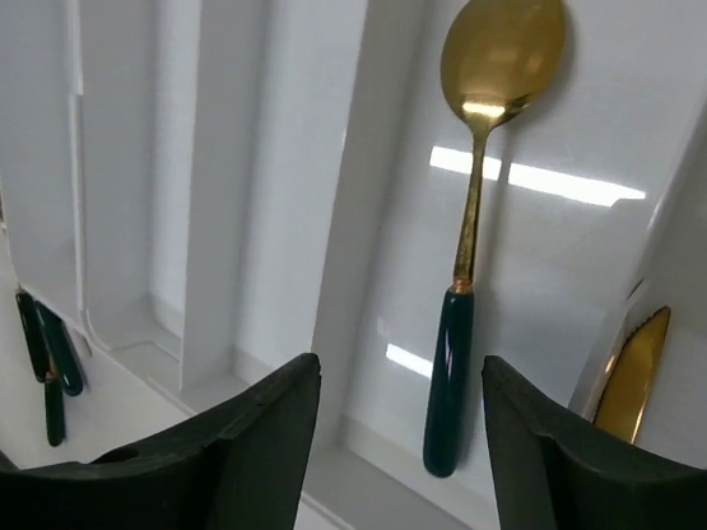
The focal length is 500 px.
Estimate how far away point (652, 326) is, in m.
0.16
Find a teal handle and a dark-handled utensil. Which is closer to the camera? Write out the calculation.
Teal handle: at (454, 340), depth ≈ 18.5 cm
Dark-handled utensil: at (502, 45), depth ≈ 15.4 cm
Compare the depths: 15.4 < 18.5
Closer: dark-handled utensil
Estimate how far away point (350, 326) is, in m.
0.22
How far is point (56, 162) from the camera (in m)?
0.33
